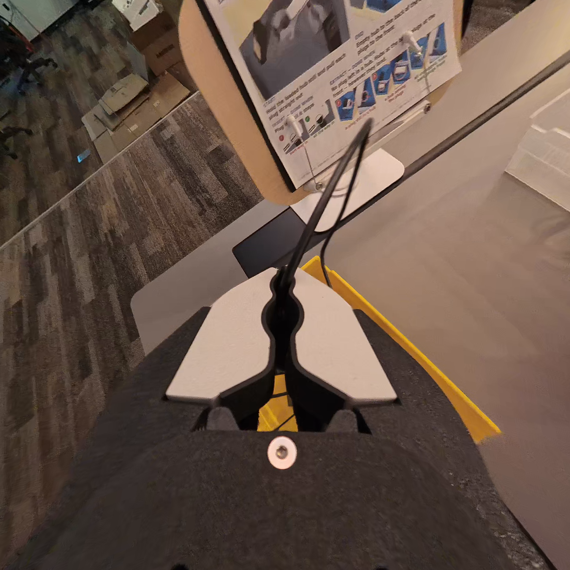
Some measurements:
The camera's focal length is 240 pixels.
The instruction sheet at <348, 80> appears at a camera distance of 0.30 meters.
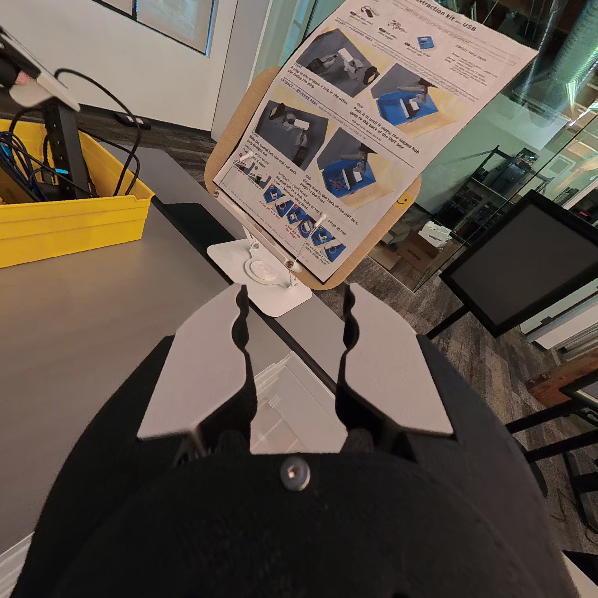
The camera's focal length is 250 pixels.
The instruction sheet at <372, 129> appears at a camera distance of 0.36 meters.
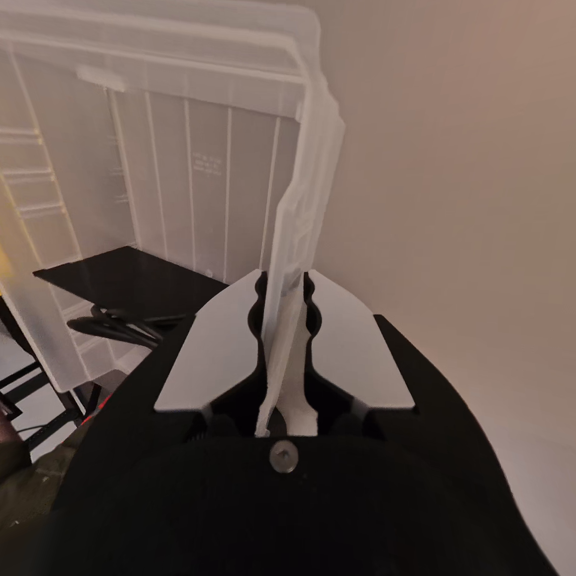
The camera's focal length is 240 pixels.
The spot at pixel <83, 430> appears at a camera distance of 0.51 meters.
